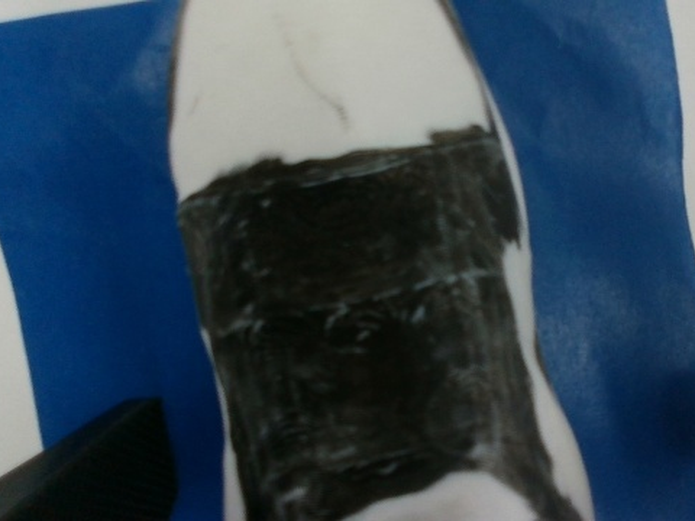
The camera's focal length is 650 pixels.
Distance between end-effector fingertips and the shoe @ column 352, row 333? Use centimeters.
5 cm away.

